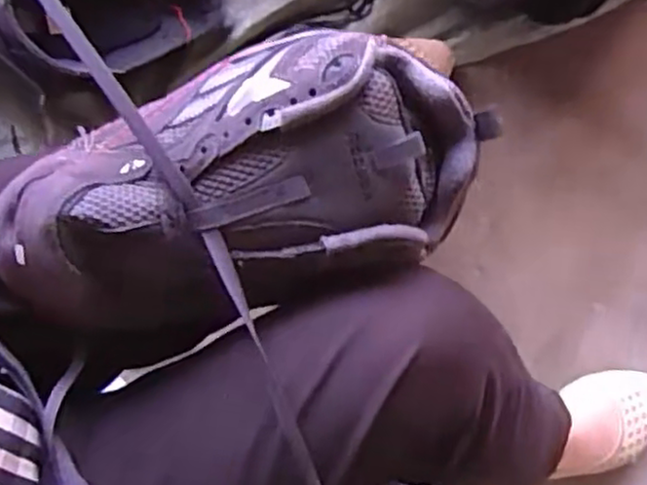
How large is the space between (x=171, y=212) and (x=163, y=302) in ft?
0.177

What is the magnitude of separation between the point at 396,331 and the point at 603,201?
572mm

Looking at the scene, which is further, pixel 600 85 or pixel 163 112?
pixel 600 85

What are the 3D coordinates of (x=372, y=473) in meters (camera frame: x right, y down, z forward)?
(0.026, 0.122, 0.371)

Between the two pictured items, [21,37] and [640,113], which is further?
[640,113]

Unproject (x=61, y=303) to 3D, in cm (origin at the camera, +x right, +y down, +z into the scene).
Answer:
(-13.9, 3.2, 37.1)

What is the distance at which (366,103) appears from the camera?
0.339 metres

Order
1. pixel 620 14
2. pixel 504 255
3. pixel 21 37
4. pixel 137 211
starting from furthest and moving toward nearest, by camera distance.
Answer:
pixel 620 14 > pixel 504 255 > pixel 21 37 > pixel 137 211

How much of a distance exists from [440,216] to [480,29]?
55.8 centimetres

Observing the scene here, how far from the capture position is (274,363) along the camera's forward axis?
34.0cm

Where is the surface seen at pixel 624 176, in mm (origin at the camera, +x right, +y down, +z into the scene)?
(349, -76, 823)

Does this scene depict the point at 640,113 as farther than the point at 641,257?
Yes

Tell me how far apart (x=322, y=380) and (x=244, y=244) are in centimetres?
7.6

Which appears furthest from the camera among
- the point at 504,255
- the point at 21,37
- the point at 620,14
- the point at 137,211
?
the point at 620,14

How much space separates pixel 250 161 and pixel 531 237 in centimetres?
54.2

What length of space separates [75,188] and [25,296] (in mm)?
71

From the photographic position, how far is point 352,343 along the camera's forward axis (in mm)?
335

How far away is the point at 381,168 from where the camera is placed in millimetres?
344

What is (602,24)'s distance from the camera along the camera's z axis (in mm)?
892

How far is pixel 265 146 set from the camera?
33.7 centimetres

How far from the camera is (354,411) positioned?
1.085 feet

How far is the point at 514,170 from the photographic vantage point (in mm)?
807

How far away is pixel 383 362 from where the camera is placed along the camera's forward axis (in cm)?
33.1
